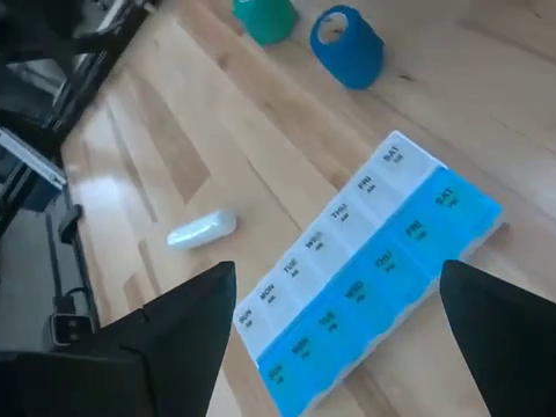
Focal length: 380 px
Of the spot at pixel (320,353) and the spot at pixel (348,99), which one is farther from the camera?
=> the spot at pixel (348,99)
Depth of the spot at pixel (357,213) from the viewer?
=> 250 mm
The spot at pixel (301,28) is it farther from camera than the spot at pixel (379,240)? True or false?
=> true
